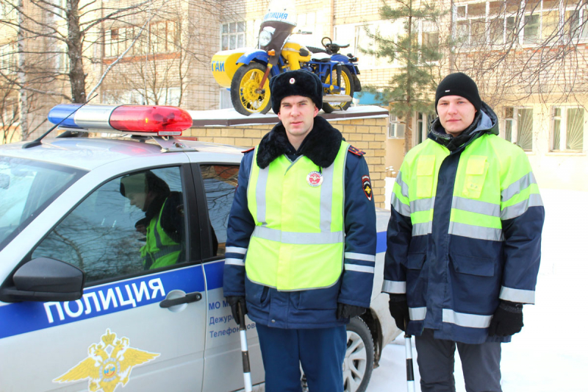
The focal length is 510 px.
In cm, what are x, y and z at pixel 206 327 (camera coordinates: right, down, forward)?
(-42, 64, 247)

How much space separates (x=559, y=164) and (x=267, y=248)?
61.7ft

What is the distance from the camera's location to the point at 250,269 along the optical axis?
2461 mm

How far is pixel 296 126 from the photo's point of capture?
2.46 metres

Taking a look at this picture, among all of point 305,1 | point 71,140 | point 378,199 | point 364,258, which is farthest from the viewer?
point 305,1

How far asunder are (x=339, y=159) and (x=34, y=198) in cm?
136

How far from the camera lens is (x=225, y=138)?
6.79 meters

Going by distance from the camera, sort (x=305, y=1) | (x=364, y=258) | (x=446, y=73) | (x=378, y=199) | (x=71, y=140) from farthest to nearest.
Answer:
(x=305, y=1)
(x=446, y=73)
(x=378, y=199)
(x=71, y=140)
(x=364, y=258)

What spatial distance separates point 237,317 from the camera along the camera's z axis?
248cm

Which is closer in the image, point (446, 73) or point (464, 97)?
point (464, 97)

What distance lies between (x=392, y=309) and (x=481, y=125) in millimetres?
981

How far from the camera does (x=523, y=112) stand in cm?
1945

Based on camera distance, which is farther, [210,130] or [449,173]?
[210,130]

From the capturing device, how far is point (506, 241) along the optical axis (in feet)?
7.39

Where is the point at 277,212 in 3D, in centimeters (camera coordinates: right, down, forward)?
(-8, 8, 242)

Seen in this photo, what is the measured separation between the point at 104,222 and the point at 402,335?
3.30 m

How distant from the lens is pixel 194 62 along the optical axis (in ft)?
70.1

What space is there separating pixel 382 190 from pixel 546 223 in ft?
14.6

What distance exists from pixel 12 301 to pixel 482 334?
192 cm

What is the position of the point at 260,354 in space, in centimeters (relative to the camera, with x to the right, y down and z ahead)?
(-18, 87, 281)

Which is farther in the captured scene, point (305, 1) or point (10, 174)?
point (305, 1)

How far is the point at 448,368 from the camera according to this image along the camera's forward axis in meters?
2.47

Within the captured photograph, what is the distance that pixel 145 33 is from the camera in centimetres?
915
